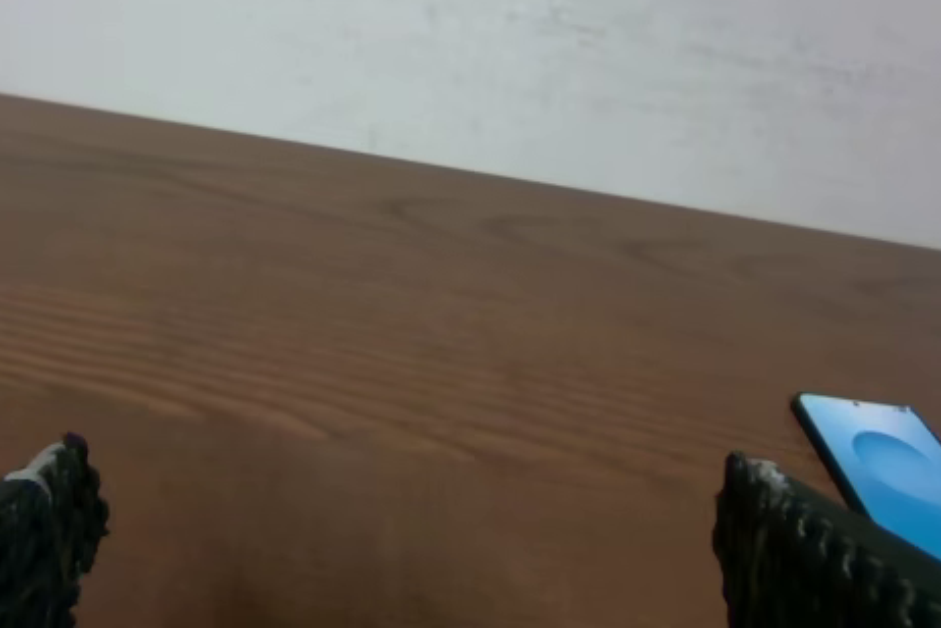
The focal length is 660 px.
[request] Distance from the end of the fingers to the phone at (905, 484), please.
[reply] Around 0.359 meters.
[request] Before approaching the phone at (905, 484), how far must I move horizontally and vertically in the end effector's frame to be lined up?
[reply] 0.253 meters to the right; 0.179 meters down.
